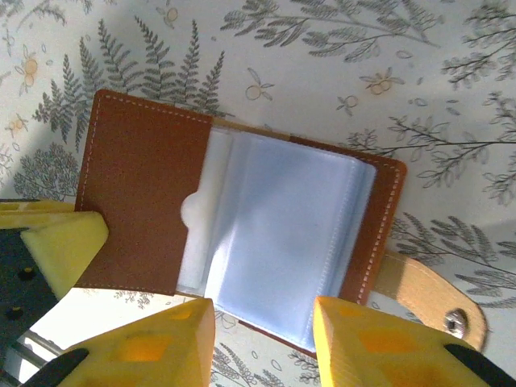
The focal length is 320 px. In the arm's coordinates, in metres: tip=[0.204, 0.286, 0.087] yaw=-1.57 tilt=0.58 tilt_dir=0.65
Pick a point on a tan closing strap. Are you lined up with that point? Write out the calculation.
Tan closing strap: pixel (404, 280)
Spot straight below the gripper: (310, 268)
Offset right in the picture ≈ 0.042 m
Offset up in the picture ≈ -0.004 m
Picture right, in the arm's axes = (cos(yaw), sin(yaw)) = (cos(-1.57), sin(-1.57)) = (0.001, -1.000)
Picture up, in the arm's axes = (-sin(yaw), cos(yaw)) = (1.000, 0.001)
Move = offset right × picture right + offset up × picture up = 0.042 × (0.001, -1.000) + (-0.004) × (1.000, 0.001) = (-0.004, -0.042) m
New position = tip + move = (0.204, 0.286) + (-0.004, -0.042) = (0.200, 0.244) m
Distance to move = √((-0.004)² + (-0.042)²) = 0.042 m
Lined up (within 0.02 m)? 0.042 ≥ 0.02, so no
